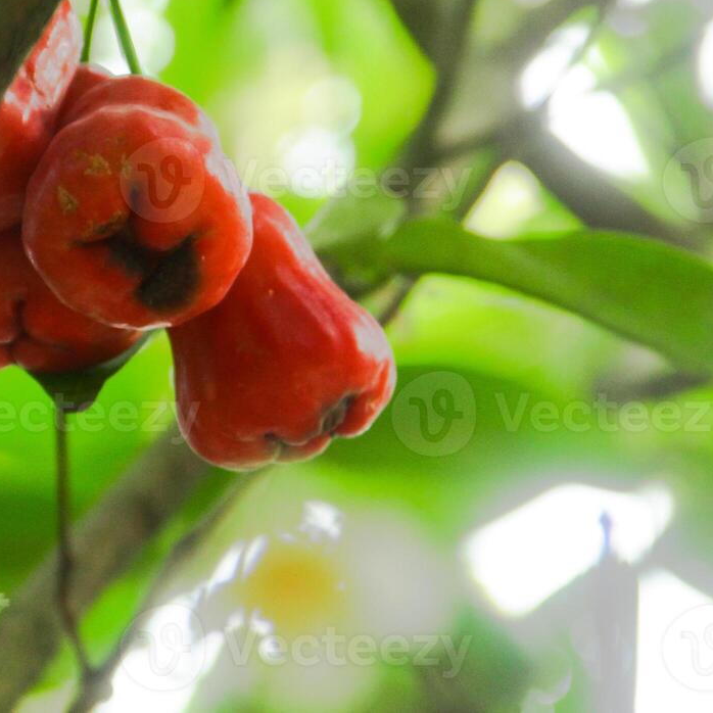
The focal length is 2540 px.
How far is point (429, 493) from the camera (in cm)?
79.0
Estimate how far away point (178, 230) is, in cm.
55.0
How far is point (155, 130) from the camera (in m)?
0.56
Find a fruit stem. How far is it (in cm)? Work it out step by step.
Position in the image: (66, 537)
Edge pixels: (56, 398), (77, 679)
Size in pixels = √((77 − 56)² + (679 − 398)²) = 282 px
Physical size ≈ 7.1 cm
Depth = focal length × physical size / size in pixels = 2540 × 7.1 / 282 = 64.0 cm
